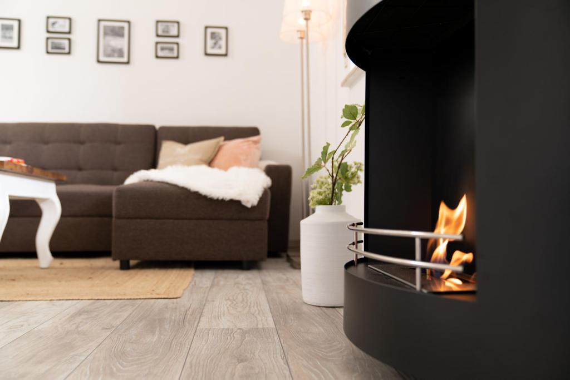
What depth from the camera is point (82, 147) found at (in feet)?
11.3

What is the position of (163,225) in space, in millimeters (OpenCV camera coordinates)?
(-669, 196, 2471)

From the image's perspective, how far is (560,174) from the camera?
0.70 meters

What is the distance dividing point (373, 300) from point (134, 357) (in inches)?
22.4

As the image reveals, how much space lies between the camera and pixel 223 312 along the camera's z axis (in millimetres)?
1471

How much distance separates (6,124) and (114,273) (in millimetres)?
1881

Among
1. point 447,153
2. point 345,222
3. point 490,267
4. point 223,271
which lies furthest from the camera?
point 223,271

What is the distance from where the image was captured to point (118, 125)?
3.50 m

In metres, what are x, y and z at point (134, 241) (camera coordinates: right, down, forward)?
(-0.82, 0.28, 2.45)

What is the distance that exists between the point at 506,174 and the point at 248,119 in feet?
10.6

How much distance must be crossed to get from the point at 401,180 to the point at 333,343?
0.45m

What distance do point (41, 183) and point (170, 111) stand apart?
4.85 feet

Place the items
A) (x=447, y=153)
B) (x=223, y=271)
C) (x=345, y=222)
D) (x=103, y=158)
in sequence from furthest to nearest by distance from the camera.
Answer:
(x=103, y=158) > (x=223, y=271) > (x=345, y=222) > (x=447, y=153)

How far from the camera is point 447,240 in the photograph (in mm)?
980

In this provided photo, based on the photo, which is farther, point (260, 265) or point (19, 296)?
point (260, 265)

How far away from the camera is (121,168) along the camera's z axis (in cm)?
343

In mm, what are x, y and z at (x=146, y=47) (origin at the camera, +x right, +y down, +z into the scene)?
(-1166, -1201, 3768)

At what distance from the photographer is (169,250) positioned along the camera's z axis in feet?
8.12

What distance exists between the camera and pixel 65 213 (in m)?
2.90

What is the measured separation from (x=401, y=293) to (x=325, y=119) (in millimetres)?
2362

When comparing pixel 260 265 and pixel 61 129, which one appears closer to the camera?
pixel 260 265

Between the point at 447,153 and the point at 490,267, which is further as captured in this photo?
the point at 447,153

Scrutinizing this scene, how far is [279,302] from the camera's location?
5.39ft
